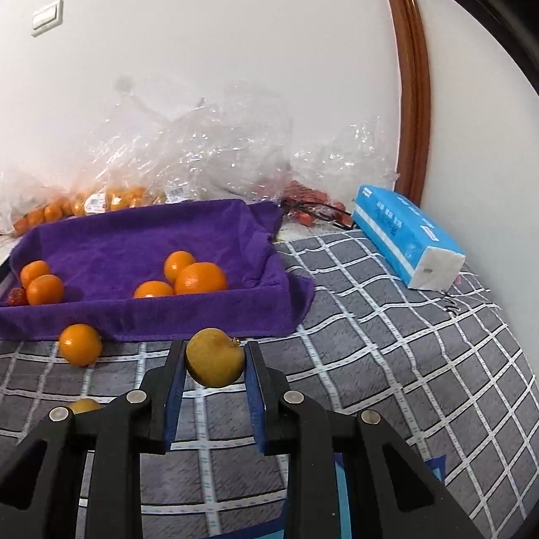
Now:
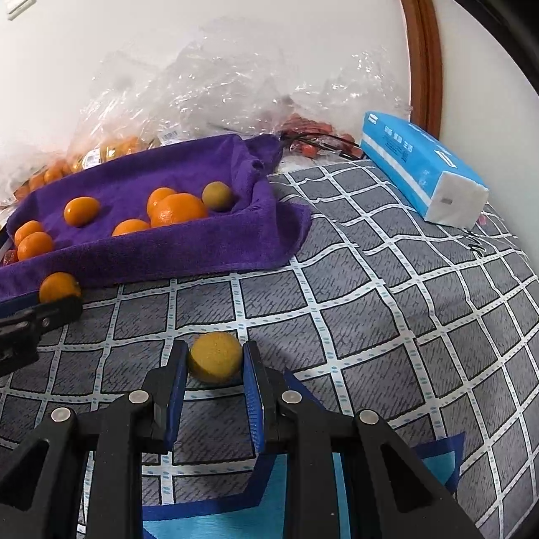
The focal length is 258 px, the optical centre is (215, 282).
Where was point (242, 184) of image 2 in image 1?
[255, 256]
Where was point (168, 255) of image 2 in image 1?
[194, 320]
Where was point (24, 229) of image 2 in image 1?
[31, 268]
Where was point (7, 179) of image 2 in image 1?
[9, 208]
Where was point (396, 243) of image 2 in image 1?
[385, 311]
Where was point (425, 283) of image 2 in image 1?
[409, 343]
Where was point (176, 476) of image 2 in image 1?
[221, 511]
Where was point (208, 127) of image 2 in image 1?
[214, 189]
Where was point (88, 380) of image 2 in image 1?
hidden
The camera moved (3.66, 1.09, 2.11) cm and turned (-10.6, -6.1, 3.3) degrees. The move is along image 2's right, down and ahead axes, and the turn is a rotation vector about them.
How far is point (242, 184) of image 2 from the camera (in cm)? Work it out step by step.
Match in image 1: (255, 256)
Lens distortion: too large to triangulate
Depth by eye ≈ 19.7 cm
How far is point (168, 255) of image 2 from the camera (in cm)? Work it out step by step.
Match in image 1: (194, 320)
Lens distortion: small
Corrected for the turn = (194, 320) rotated by (10.6, 6.1, -3.3) degrees = (222, 272)
Parallax in x = 222 − 168 = 54 px
Pixels from centre = 222 − 215 = 7 px
Depth = (focal length × move right − pixels from centre × move ahead) ÷ parallax = (258 × 3.66 − 7 × 2.11) ÷ 54 = (944.28 − 14.77) ÷ 54 = 929.51 ÷ 54 = 17.2 cm
